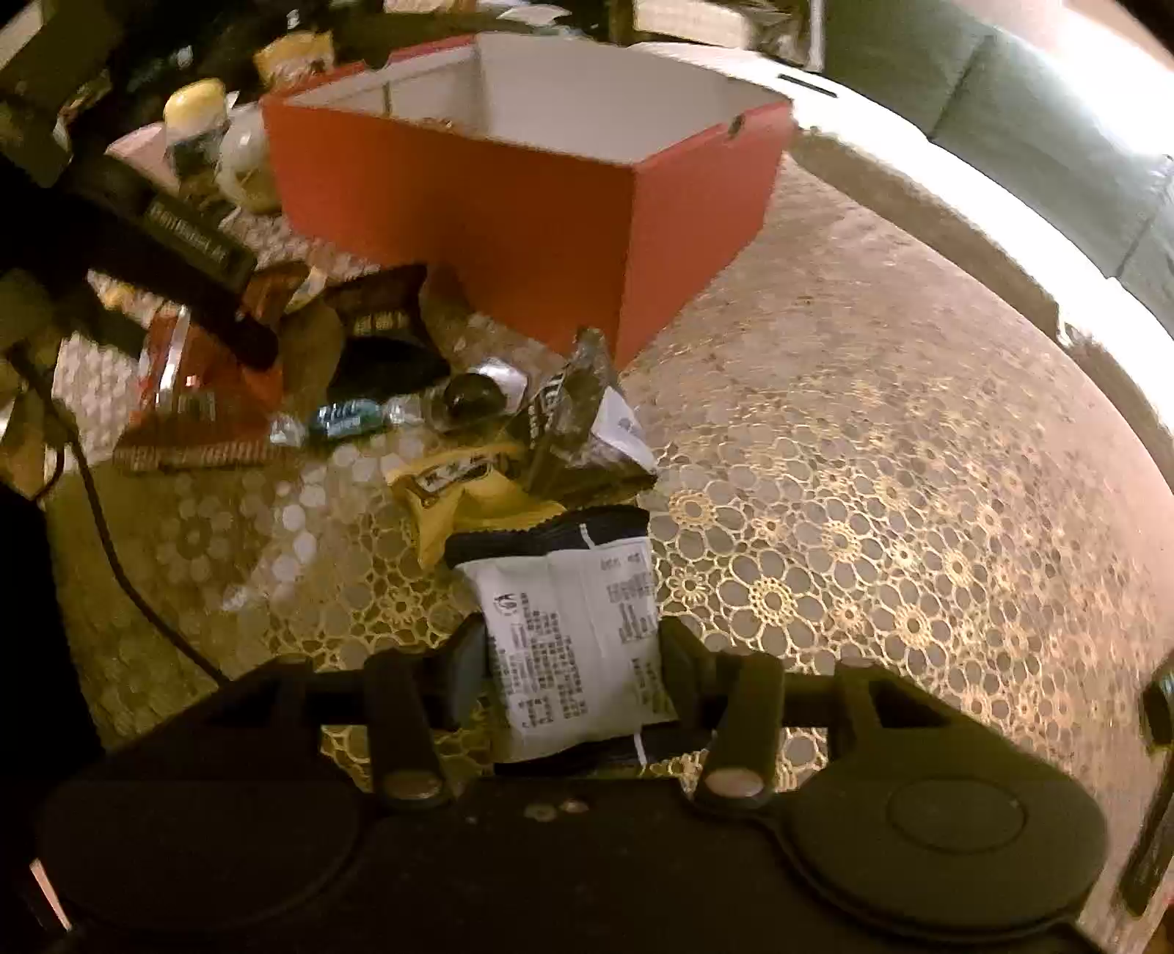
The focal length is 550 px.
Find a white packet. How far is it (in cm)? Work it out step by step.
Position in the image: (571, 646)
Edge pixels: (490, 648), (657, 614)
Span in the image = √((657 - 490)² + (648 - 614)²) = 170 px
Real span ≈ 4.1 cm
Distance = focal length × real span / span in the image = 550 × 4.1 / 170 = 13.3 cm
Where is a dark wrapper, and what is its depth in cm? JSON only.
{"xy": [579, 425], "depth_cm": 18.3}
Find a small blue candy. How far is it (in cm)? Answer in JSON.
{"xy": [345, 417], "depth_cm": 21.5}
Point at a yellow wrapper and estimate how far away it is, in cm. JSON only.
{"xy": [469, 499], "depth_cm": 17.6}
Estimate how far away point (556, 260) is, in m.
0.212
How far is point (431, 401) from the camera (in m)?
0.231
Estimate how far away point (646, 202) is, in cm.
18.0
